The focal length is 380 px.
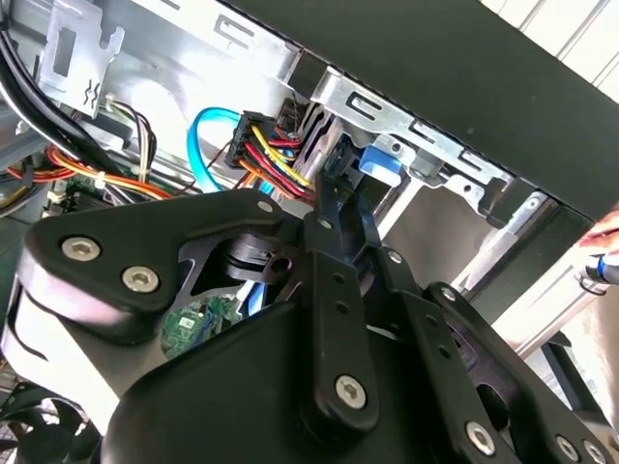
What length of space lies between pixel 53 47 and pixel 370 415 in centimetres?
25.2

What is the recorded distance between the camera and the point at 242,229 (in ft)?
0.337

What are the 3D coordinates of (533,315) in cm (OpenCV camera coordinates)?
(24.3, 9.3, 41.1)

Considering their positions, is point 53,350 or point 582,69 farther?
point 582,69

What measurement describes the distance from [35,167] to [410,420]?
30.3 cm

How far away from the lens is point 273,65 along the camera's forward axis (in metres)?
0.121

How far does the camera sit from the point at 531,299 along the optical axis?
399 mm

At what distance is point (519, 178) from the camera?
5.65 inches

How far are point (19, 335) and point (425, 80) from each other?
0.125 m

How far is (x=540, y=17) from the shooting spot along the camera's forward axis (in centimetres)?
27.0

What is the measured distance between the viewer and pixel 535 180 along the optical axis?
5.42 inches

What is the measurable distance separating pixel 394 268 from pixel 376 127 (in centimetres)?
4.9

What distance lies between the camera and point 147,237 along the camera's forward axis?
7.9 cm

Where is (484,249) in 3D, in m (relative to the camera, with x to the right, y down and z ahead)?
(0.075, 0.008, 0.162)

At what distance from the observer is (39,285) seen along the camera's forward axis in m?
0.065

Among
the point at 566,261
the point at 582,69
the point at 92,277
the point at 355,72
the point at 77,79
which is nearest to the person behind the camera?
the point at 92,277

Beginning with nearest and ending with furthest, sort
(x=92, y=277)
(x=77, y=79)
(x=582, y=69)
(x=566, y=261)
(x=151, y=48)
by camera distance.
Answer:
(x=92, y=277), (x=77, y=79), (x=151, y=48), (x=582, y=69), (x=566, y=261)

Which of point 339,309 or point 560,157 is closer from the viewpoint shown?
point 339,309

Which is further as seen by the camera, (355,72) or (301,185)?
(301,185)

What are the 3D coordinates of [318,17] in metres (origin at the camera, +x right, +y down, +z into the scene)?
(0.003, -0.061, 0.110)

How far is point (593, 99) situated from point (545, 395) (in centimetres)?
9.6

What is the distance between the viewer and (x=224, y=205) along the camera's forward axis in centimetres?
10.3

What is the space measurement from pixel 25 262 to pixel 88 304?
0.045 ft
